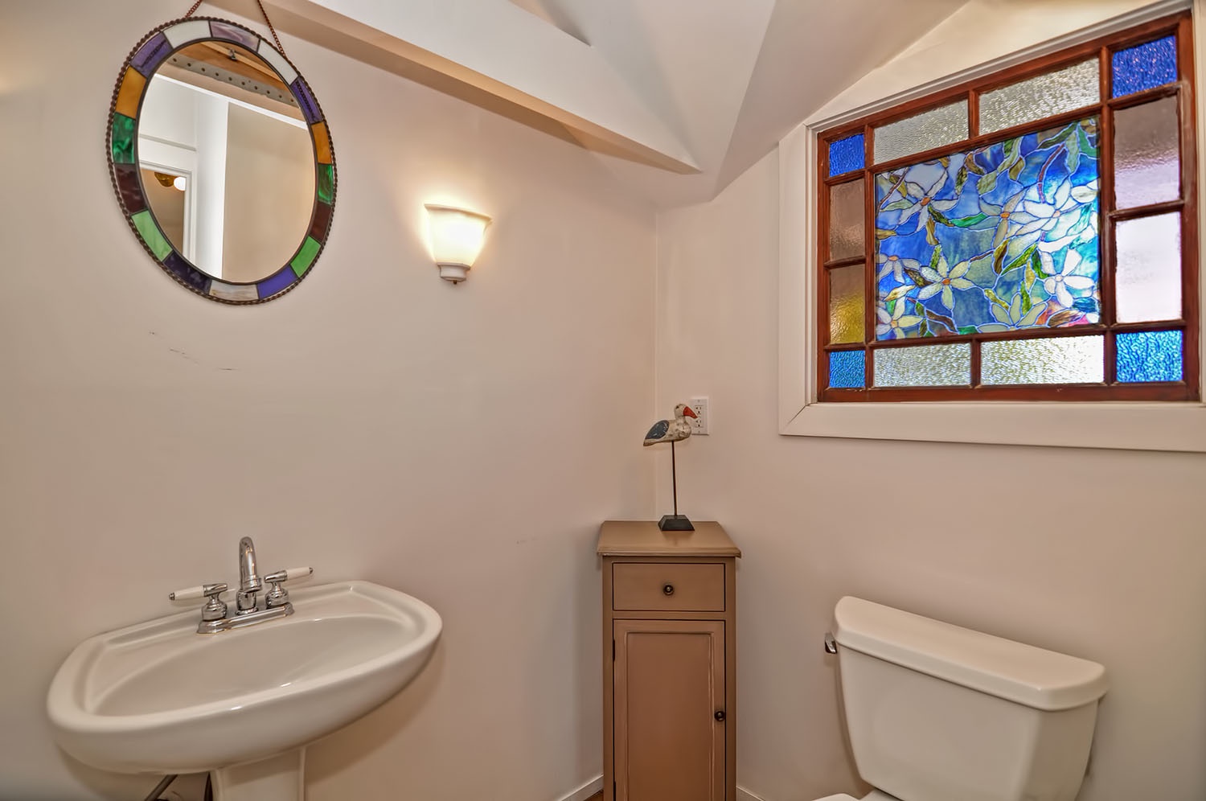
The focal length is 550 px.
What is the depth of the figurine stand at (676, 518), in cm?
183.0
